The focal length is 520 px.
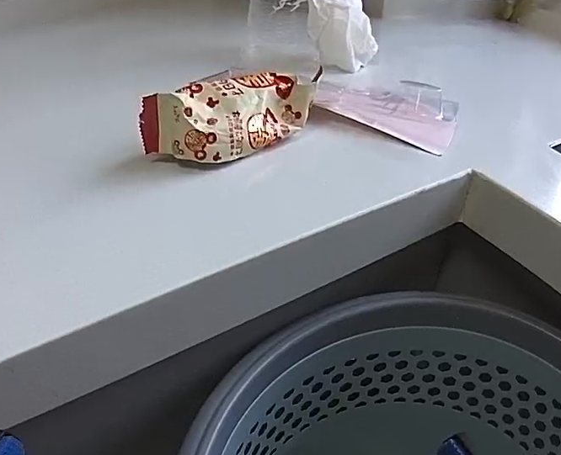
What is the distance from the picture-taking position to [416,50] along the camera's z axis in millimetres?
509

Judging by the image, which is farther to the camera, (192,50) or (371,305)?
(192,50)

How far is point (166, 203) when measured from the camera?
239mm

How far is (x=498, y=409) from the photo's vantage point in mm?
312

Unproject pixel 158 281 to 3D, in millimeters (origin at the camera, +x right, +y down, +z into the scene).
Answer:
(-47, 20, 194)

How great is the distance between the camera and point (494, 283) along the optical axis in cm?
32.2

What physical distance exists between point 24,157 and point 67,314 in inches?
5.67

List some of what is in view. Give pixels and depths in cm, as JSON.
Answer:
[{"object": "blue-grey perforated trash bin", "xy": [399, 377], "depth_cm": 31.8}, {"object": "crumpled white tissue", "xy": [335, 7], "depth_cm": 39.5}, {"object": "red-and-cream snack wrapper", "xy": [231, 117], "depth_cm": 26.7}, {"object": "pink flat packet", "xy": [390, 110], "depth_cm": 32.5}]

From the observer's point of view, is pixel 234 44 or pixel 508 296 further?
pixel 234 44

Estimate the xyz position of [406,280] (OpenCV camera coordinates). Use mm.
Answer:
(82, 33, 325)

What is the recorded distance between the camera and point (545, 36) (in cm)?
72.3

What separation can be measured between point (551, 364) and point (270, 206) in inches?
7.71

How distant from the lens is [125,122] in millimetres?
317

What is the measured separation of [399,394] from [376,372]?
0.107 feet

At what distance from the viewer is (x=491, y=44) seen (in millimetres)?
589

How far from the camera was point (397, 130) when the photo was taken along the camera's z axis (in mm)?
315

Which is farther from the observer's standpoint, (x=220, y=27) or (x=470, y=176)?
(x=220, y=27)

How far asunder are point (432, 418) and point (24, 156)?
1.054ft
